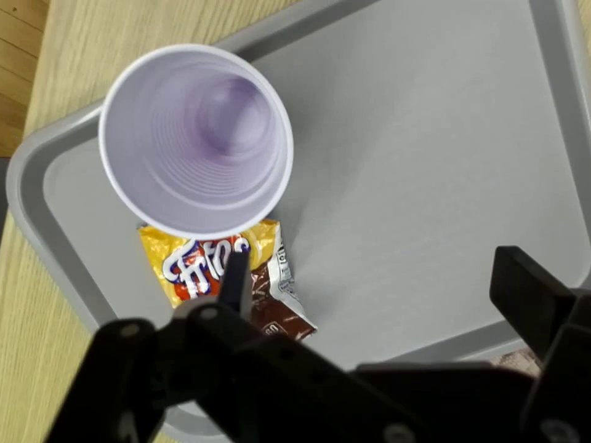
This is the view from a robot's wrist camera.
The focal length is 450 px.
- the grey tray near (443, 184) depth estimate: 33.6 centimetres.
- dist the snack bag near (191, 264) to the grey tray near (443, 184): 19.9 centimetres.
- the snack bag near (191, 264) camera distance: 34.1 centimetres.
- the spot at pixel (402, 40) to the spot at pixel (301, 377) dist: 27.6 centimetres.
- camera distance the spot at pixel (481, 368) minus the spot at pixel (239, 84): -22.3 centimetres.
